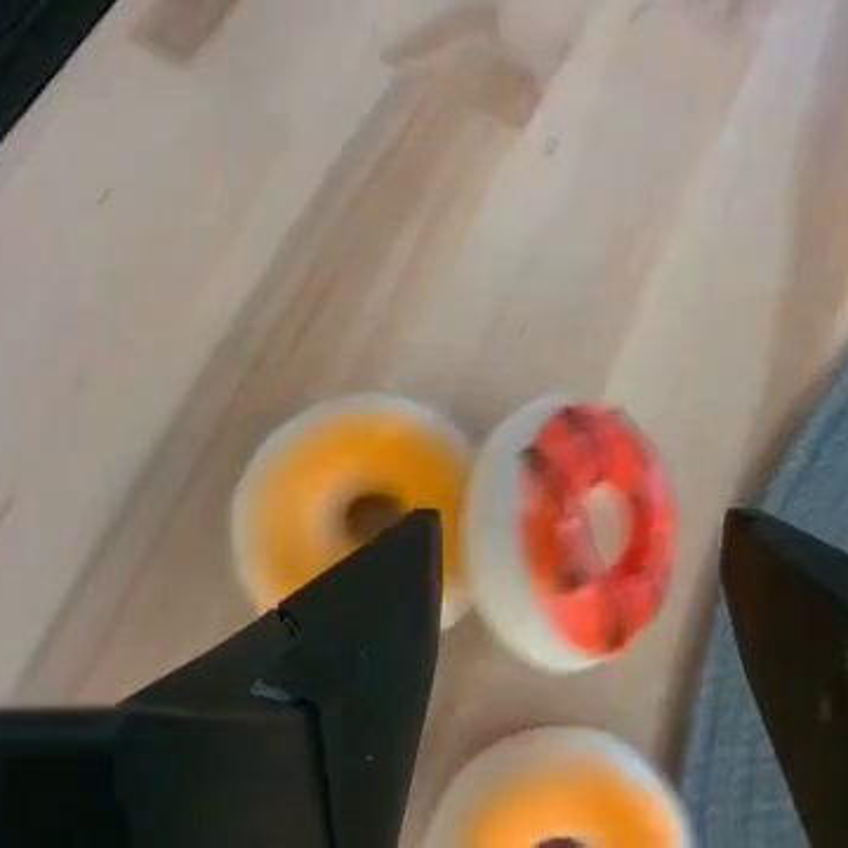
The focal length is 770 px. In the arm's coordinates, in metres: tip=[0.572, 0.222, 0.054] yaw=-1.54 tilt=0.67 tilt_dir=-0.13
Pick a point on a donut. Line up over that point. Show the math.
Donut: at (568, 590)
Where the gripper would land: (577, 563)
Error right in the picture ≈ -0.001 m
Error up in the picture ≈ -0.004 m
Picture right, in the arm's axes = (cos(yaw), sin(yaw)) = (cos(-1.54), sin(-1.54)) = (0.031, -1.000)
Picture up, in the arm's axes = (-sin(yaw), cos(yaw)) = (1.000, 0.031)
Move = error right * picture right + error up * picture up = -0.001 * (0.031, -1.000) + (-0.004) * (1.000, 0.031) = (-0.004, 0.001) m
Target = tip + move = (0.572, 0.222) + (-0.004, 0.001) = (0.568, 0.223) m
Distance to move = sqrt((-0.004)^2 + 0.001^2) = 0.004 m
Already lined up (within 0.02 m)? 0.004 < 0.02, so yes
